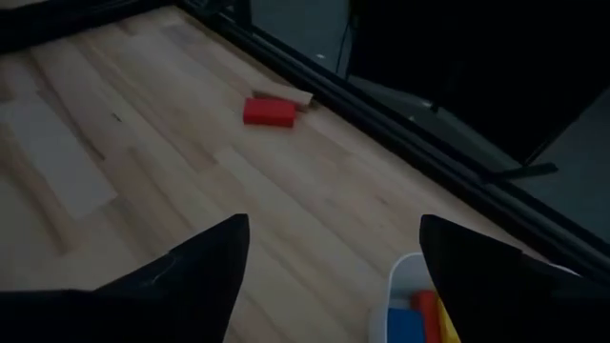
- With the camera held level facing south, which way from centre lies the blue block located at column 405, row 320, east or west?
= west
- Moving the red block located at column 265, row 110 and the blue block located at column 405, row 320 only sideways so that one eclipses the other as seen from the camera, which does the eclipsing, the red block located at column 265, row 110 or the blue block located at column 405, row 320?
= the blue block
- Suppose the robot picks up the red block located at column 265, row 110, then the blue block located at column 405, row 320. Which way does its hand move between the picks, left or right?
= right
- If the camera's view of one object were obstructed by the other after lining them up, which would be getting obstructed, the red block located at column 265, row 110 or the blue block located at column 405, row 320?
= the red block
